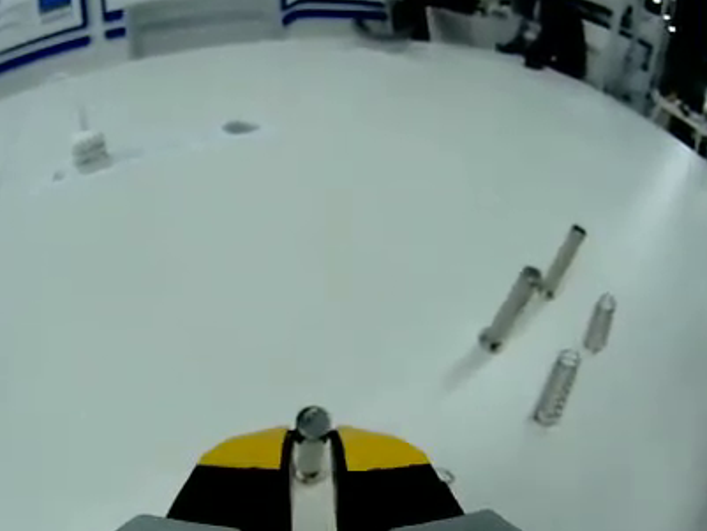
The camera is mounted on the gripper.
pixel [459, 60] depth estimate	0.930 m
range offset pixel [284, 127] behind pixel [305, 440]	0.297 m
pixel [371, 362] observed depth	0.195 m
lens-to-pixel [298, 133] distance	0.394 m
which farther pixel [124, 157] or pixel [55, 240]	pixel [124, 157]
